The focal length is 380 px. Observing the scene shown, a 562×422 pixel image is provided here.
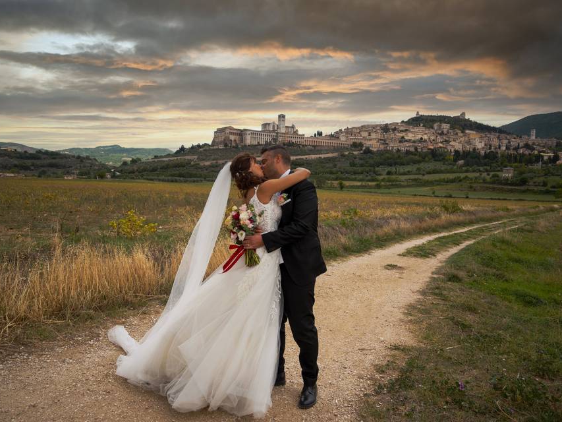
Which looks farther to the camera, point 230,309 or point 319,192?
point 319,192

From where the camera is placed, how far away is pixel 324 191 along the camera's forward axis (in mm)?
57743

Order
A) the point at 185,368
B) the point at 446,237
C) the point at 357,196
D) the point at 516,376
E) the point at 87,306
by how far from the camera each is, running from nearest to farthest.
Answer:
the point at 185,368 → the point at 516,376 → the point at 87,306 → the point at 446,237 → the point at 357,196

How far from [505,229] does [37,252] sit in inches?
943

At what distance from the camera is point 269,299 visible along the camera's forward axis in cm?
403

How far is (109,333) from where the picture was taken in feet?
17.9

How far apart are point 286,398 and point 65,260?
4.96m

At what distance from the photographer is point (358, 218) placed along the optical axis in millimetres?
20650

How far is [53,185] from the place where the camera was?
44.0 metres

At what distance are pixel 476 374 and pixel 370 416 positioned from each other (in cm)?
186

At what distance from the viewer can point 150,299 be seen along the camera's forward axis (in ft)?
23.6

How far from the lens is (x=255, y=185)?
4168 mm

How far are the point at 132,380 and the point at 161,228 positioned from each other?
13221 mm

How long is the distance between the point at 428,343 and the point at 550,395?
1.71 m

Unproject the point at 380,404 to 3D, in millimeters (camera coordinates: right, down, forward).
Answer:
(1102, 2142, 4210)

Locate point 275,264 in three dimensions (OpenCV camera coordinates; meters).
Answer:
(-0.06, 0.58, 4.12)

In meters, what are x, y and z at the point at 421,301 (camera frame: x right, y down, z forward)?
(3.04, 1.95, 8.22)

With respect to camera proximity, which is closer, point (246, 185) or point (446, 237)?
point (246, 185)

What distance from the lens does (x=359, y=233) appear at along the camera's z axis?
16.4m

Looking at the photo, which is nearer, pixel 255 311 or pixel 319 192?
pixel 255 311

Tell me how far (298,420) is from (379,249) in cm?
1128

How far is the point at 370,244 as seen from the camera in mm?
15108

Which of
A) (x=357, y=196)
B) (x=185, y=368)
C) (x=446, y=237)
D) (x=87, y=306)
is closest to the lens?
(x=185, y=368)
